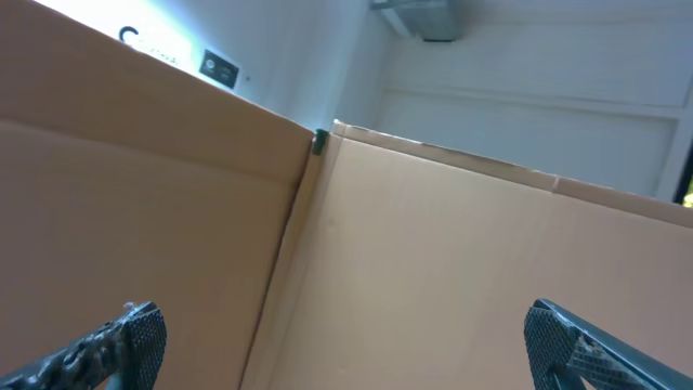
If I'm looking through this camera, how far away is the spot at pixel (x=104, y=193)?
Somewhere near 51 centimeters.

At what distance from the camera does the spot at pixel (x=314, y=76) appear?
Maybe 285 centimeters.

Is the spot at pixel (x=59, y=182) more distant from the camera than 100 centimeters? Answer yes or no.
No

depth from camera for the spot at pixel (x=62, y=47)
It's about 43 centimeters away.

